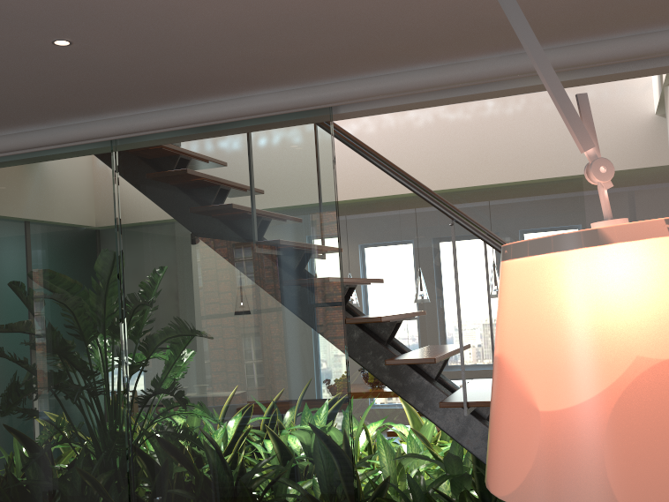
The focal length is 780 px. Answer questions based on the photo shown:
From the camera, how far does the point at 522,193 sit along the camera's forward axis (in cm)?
501

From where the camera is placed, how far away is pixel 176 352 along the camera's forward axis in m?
2.99

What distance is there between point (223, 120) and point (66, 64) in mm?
674

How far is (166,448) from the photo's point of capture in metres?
2.99

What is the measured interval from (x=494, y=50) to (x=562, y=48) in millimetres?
212

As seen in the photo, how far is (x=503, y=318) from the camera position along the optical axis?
0.76 metres

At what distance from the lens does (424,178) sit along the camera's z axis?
5082mm

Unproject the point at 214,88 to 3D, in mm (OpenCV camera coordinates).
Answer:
(-414, -563, 2732)

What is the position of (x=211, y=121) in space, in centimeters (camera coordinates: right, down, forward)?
(-45, -48, 291)

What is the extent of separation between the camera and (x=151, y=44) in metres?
2.25

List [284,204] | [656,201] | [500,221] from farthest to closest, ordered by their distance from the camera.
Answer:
[656,201], [500,221], [284,204]

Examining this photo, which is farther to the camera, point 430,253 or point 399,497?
point 430,253

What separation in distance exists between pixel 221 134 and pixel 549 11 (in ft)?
4.31

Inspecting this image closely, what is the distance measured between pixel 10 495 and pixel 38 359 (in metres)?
0.57

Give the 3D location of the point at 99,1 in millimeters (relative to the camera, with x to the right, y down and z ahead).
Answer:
(-572, -608, 1929)

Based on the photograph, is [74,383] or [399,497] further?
[399,497]

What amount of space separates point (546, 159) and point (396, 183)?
3.17 ft

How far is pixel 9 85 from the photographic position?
2555mm

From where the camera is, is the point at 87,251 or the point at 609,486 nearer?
the point at 609,486

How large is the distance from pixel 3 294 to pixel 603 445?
3.08 m

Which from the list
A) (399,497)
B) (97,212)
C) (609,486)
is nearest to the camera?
(609,486)

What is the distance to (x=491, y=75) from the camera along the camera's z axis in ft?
8.35

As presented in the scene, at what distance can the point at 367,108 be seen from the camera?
112 inches
